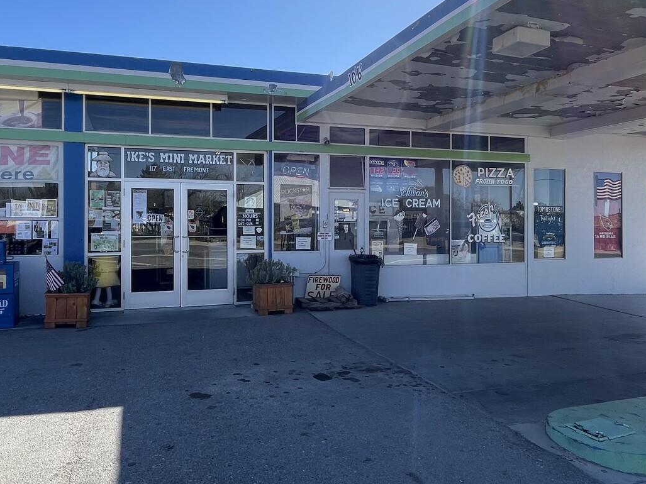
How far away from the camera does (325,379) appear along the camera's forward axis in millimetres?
6712

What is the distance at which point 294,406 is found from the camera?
577cm

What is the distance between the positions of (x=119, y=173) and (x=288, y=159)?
11.1ft

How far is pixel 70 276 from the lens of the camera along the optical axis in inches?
382

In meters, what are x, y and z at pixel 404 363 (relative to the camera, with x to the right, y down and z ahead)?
(1.02, 1.53, 7.47)

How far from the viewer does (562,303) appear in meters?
12.8

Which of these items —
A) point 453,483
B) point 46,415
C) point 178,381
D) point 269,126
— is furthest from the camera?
point 269,126

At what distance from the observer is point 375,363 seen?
7465 millimetres

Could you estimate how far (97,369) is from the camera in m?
6.97

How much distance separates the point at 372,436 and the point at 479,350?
3.62m

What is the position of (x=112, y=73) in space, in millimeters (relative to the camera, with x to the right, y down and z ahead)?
(-3789, -3034, 10169)

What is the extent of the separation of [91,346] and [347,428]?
4524 millimetres

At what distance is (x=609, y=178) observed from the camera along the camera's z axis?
48.6 feet

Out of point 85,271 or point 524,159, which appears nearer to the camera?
point 85,271

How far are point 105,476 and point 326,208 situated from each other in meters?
8.58

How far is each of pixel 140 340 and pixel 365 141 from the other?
6.45m

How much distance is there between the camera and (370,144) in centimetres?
1248

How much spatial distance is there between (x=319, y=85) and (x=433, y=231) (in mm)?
4168

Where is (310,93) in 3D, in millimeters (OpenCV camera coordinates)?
(-266, -2937, 11290)

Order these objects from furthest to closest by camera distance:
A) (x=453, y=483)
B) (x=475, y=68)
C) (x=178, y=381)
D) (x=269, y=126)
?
(x=269, y=126) → (x=475, y=68) → (x=178, y=381) → (x=453, y=483)

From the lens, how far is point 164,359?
7.42 m

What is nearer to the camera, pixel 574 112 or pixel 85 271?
pixel 85 271

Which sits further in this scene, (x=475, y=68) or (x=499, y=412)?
(x=475, y=68)
